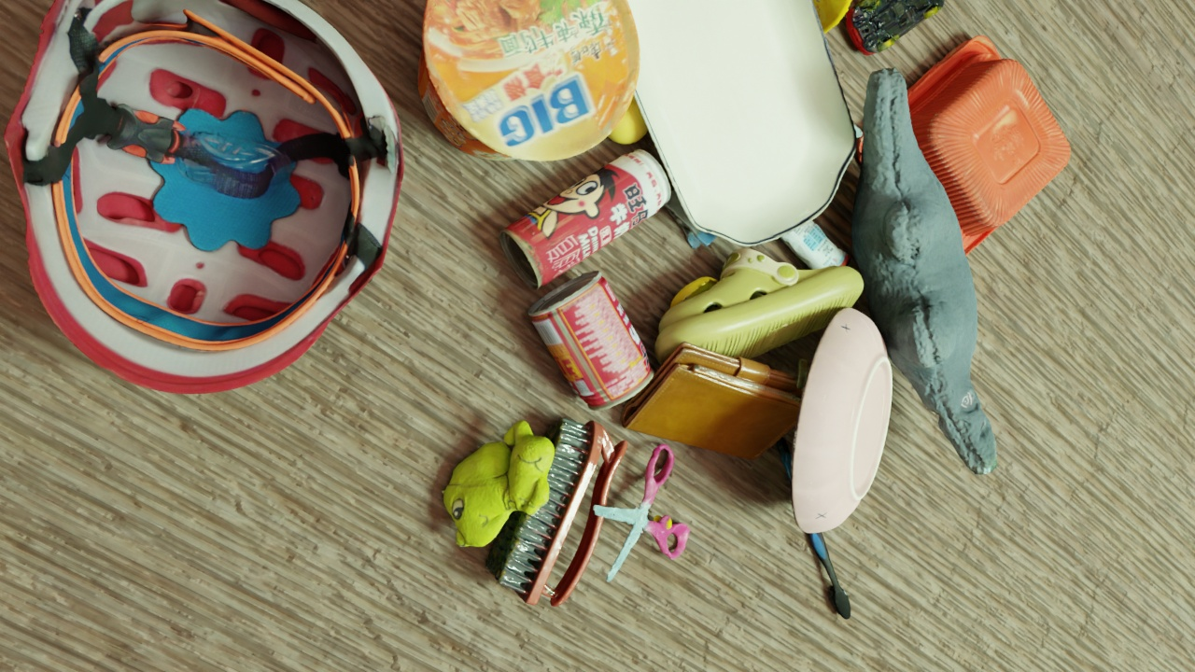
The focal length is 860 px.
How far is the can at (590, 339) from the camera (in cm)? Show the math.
Edge pixels: (560, 285), (626, 400)
Physical size across the line of sight ≈ 10.4 cm
Size in pixels = √((626 − 560)² + (400 − 285)²) = 133 px
Depth = focal length × physical size / size in pixels = 860 × 10.4 / 133 = 67.2 cm
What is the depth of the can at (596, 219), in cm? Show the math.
Edge pixels: (513, 263), (663, 168)
Physical size across the line of sight ≈ 13.9 cm
Size in pixels = √((663 − 513)² + (263 − 168)²) = 178 px
Depth = focal length × physical size / size in pixels = 860 × 13.9 / 178 = 67.2 cm
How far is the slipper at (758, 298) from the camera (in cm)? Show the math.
Edge pixels: (669, 307), (858, 298)
Physical size across the line of sight ≈ 15.9 cm
Size in pixels = √((858 − 669)² + (307 − 298)²) = 189 px
Depth = focal length × physical size / size in pixels = 860 × 15.9 / 189 = 72.3 cm
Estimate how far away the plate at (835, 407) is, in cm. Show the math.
Edge pixels: (862, 312), (821, 532)
Physical size across the line of sight ≈ 18.7 cm
Size in pixels = √((862 − 821)² + (532 − 312)²) = 224 px
Depth = focal length × physical size / size in pixels = 860 × 18.7 / 224 = 71.8 cm
